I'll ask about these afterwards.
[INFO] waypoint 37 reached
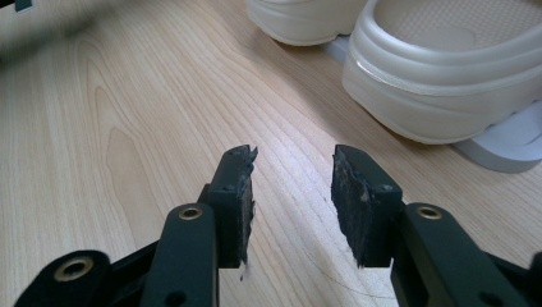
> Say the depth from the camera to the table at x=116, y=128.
The camera is 8.4 in from the table at x=116, y=128.
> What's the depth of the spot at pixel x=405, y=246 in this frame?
2.7 in from the camera.
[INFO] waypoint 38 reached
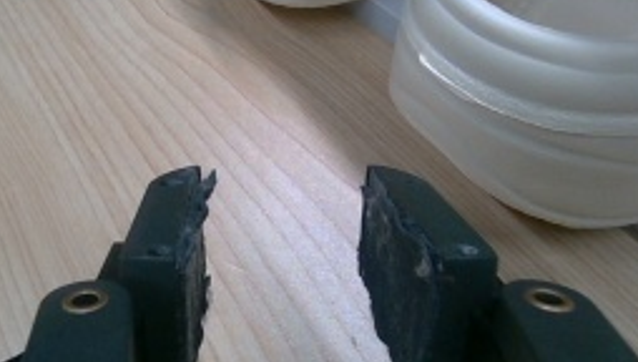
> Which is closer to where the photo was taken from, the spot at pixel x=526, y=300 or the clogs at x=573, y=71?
That would be the spot at pixel x=526, y=300.
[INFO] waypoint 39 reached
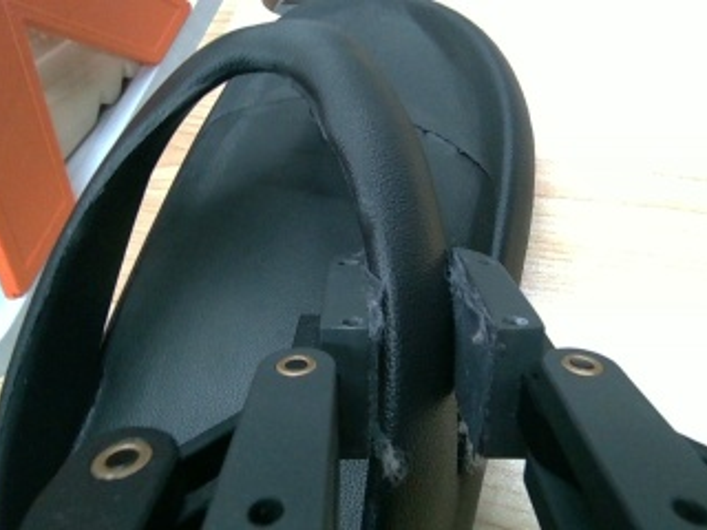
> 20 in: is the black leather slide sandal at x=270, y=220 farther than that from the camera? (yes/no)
no
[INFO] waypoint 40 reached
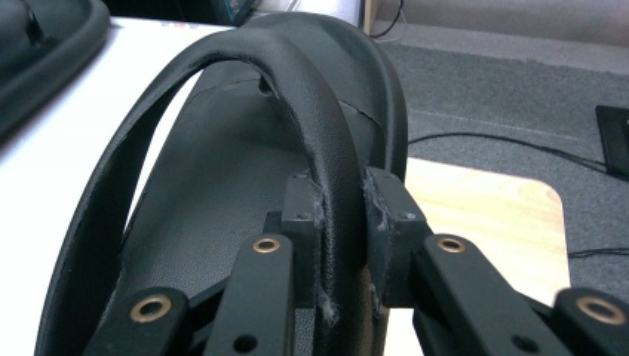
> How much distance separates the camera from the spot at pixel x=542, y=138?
Its depth is about 44.6 in.
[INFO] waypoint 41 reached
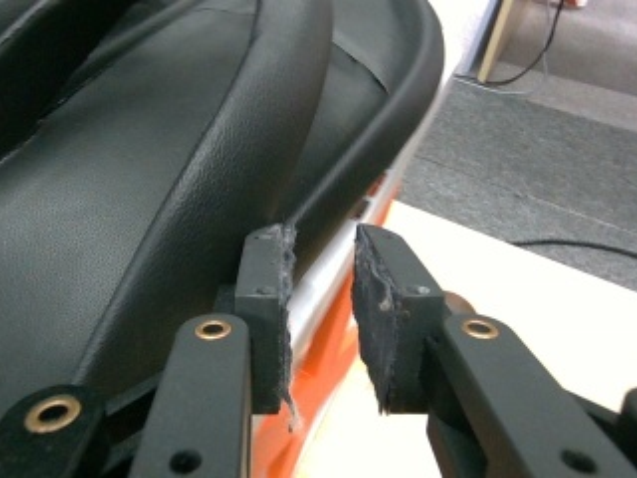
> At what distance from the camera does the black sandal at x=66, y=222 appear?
Close to 5.6 in.
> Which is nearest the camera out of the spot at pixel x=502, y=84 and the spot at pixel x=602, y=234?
It looks like the spot at pixel x=602, y=234 is nearer.
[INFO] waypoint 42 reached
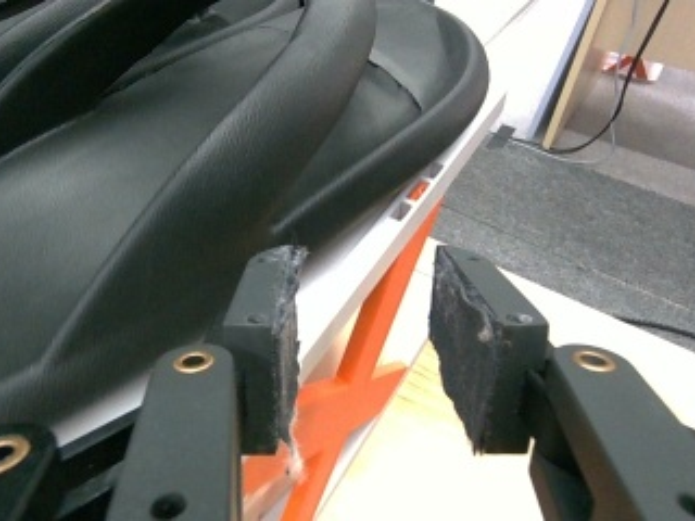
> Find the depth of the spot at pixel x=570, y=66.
Its depth is about 54.8 in.
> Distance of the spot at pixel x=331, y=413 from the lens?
About 7.3 in.
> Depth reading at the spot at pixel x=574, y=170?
Somewhere near 56.8 in.
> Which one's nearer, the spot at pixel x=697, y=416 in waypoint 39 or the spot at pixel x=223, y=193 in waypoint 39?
Pretty sure it's the spot at pixel x=697, y=416 in waypoint 39.
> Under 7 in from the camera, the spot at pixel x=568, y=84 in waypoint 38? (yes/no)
yes
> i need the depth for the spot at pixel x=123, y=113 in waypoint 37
Its depth is about 8.8 in.
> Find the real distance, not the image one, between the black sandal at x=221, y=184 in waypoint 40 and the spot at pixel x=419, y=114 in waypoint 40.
Looks like 47.0 in.
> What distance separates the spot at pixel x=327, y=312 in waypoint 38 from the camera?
Roughly 6.0 in from the viewpoint.
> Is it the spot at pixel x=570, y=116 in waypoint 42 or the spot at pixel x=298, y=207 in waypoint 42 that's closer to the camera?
The spot at pixel x=298, y=207 in waypoint 42 is closest.
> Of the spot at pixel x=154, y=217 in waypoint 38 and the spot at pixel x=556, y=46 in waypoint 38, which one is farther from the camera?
The more distant is the spot at pixel x=556, y=46 in waypoint 38.
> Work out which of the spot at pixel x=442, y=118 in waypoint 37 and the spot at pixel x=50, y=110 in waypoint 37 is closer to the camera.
The spot at pixel x=442, y=118 in waypoint 37 is in front.
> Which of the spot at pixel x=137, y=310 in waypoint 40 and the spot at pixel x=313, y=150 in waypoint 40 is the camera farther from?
I think the spot at pixel x=313, y=150 in waypoint 40.
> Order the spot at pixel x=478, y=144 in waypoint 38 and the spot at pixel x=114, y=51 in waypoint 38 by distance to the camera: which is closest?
The spot at pixel x=478, y=144 in waypoint 38 is nearer.
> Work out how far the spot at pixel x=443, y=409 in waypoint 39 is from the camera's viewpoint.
Approximately 3.3 in.
